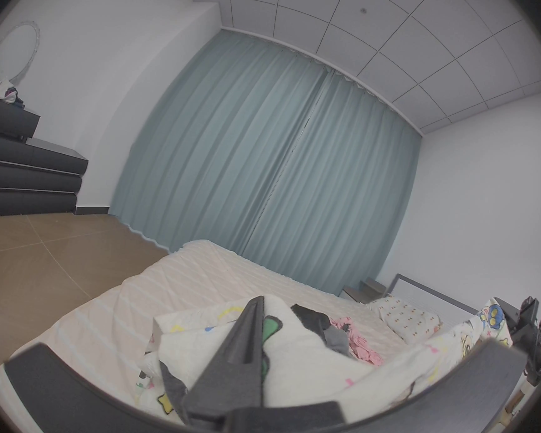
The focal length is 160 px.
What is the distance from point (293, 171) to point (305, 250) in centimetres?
82.3

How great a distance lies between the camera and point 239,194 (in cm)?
155.0

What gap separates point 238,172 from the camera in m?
1.535

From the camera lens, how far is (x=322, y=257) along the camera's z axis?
5.507 feet

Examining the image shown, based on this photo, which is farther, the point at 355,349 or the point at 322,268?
the point at 322,268

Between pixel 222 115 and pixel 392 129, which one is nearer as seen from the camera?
pixel 222 115

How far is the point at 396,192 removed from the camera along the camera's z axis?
1738 mm

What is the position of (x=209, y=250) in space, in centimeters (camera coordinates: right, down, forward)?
(-41.9, 23.4, 107.2)

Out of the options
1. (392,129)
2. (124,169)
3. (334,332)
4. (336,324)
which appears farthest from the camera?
(392,129)

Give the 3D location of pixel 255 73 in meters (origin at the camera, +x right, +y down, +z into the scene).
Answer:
(-0.152, -1.645, 1.480)

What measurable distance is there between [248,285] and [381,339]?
3.057ft

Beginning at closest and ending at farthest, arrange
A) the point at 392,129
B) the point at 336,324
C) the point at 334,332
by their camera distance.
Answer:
the point at 334,332, the point at 336,324, the point at 392,129

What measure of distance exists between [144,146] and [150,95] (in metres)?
0.573

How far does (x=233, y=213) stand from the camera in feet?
5.099

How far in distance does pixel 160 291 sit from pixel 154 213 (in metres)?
1.355

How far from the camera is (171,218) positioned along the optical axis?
1.504m

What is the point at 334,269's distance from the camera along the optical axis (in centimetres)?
170.7

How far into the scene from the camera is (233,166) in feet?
5.009

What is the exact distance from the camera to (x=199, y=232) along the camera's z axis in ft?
5.033

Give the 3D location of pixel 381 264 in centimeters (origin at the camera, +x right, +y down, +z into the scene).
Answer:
(140.7, 60.6, 178.3)

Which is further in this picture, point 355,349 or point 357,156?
point 357,156

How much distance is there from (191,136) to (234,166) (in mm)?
578

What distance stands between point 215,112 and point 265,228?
52.04 inches
